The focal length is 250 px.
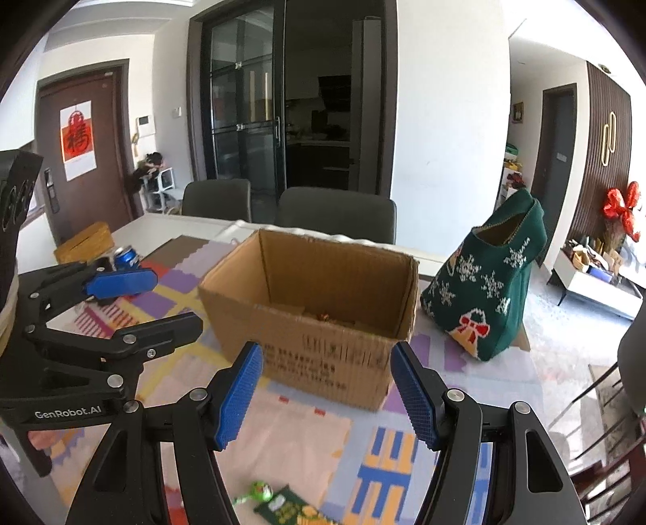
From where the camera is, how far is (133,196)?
1.72 metres

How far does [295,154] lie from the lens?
10.722 feet

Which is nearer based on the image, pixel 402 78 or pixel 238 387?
pixel 238 387

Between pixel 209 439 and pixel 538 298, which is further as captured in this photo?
pixel 538 298

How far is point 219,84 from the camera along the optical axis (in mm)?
1342

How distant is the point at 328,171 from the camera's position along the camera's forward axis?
3.27 meters

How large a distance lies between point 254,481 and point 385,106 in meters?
1.45

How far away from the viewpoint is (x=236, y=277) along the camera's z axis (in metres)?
0.33

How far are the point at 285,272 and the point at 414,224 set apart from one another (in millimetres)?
1158

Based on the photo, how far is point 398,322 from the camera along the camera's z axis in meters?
0.36

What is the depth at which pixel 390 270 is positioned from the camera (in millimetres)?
325

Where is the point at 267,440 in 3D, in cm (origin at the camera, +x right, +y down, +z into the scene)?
(-7.2, 19.7, 25.0)

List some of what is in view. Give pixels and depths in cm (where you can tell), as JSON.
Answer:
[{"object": "green bag", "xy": [489, 290], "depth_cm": 29.7}, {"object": "box", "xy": [323, 323]}]

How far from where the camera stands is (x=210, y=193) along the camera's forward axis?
91.7cm

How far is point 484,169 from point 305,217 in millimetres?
1015

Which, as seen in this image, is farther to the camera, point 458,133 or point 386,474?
point 458,133

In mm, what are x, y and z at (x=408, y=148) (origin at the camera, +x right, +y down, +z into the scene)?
(429, -683, 1132)

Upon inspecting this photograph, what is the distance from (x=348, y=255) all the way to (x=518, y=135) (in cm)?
419.0
